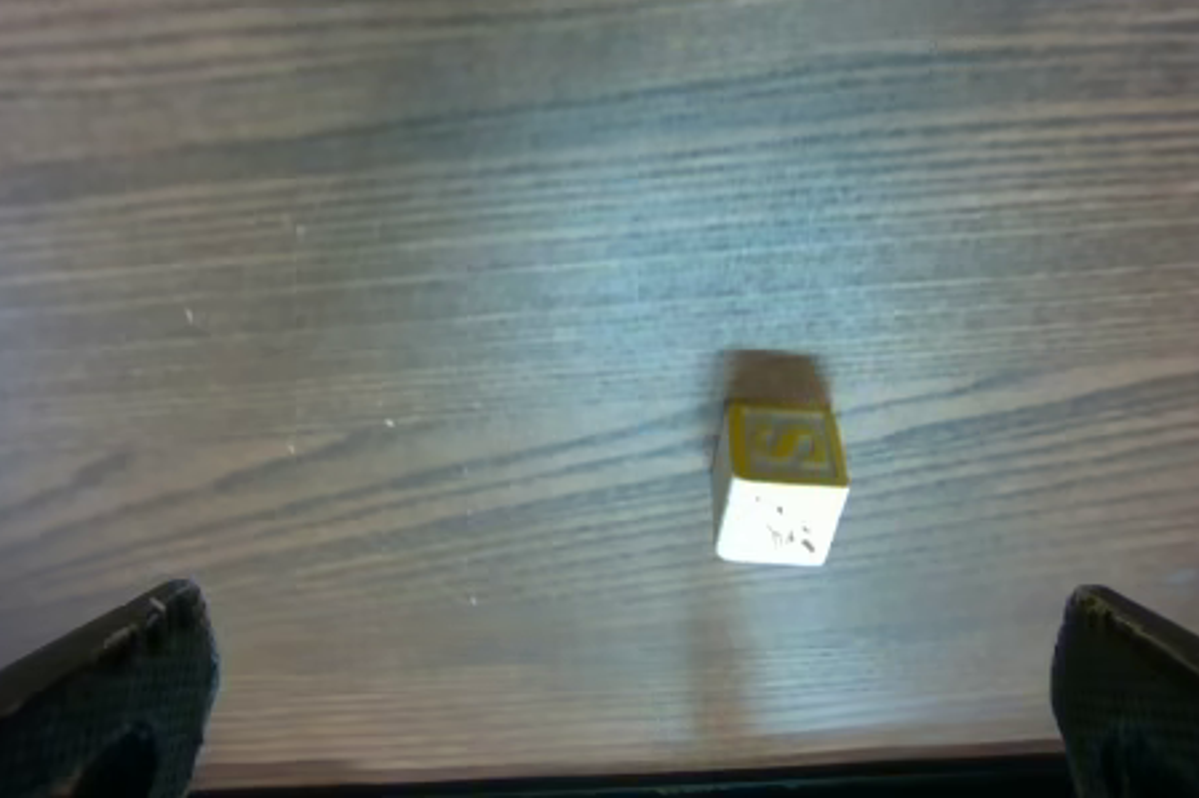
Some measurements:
the pale cream wooden cube at (783, 487) grasp width - 3.3cm
camera depth of the pale cream wooden cube at (783, 487) - 21.4cm
